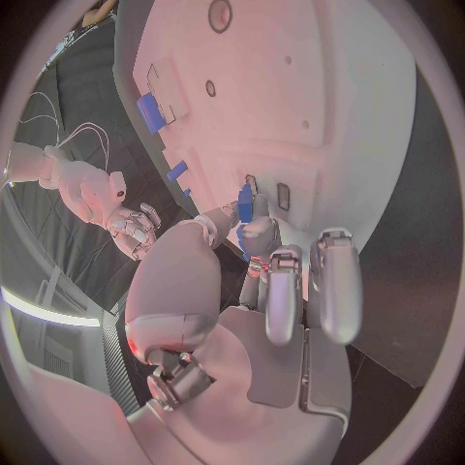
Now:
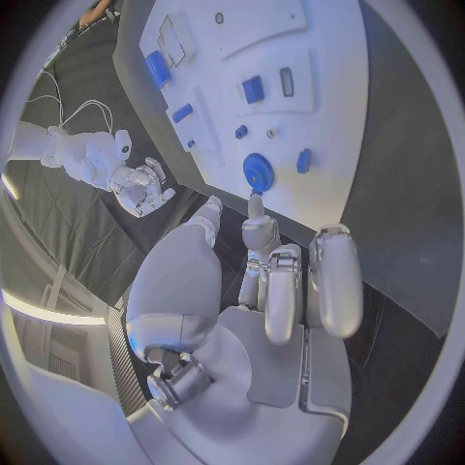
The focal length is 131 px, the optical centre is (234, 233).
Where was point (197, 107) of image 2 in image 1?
[192, 168]
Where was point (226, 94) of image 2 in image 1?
[221, 171]
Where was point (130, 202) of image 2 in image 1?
[126, 247]
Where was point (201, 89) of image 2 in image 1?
[196, 152]
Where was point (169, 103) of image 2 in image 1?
[165, 145]
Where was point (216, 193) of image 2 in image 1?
hidden
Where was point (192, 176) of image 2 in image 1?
[189, 208]
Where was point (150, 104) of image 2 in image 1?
[148, 133]
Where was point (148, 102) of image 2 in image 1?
[147, 130]
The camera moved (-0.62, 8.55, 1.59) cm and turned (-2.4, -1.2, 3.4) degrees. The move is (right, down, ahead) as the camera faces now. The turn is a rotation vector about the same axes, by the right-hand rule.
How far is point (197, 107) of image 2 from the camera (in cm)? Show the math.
Match in image 1: (192, 168)
Lens distortion: too large to triangulate
Depth by eye ≈ 18.3 cm
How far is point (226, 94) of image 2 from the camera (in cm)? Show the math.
Match in image 1: (221, 171)
Lens distortion: too large to triangulate
Depth by eye ≈ 14.6 cm
